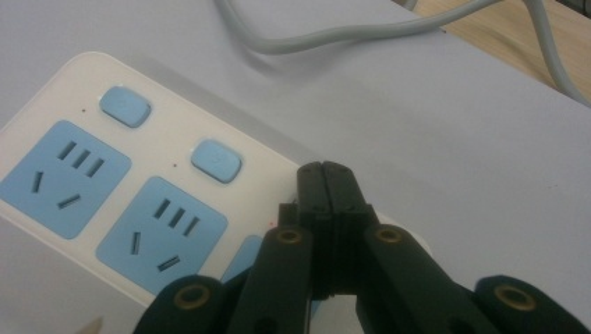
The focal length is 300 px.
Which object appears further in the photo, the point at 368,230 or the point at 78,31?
the point at 78,31

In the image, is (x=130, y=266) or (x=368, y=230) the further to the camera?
(x=130, y=266)

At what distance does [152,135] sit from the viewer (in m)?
0.115

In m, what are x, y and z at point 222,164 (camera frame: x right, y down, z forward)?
(-0.027, -0.001, 0.113)

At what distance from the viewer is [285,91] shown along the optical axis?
15.9 centimetres

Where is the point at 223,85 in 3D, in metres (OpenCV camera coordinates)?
(-0.037, -0.042, 0.156)

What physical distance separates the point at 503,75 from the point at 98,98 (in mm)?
210

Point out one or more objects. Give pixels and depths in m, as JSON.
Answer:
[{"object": "power strip", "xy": [105, 202], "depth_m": 0.107}]

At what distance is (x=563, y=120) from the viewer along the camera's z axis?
173 mm

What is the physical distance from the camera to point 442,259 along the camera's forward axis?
5.69 inches

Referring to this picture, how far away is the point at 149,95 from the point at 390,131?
0.116 metres

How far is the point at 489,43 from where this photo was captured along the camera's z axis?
211mm

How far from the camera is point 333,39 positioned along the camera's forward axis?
161 millimetres

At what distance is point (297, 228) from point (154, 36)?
140mm

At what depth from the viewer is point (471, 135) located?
16.4cm

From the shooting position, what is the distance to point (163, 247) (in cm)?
10.5

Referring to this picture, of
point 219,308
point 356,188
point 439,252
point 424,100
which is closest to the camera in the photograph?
point 219,308

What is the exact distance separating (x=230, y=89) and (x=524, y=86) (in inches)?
6.67
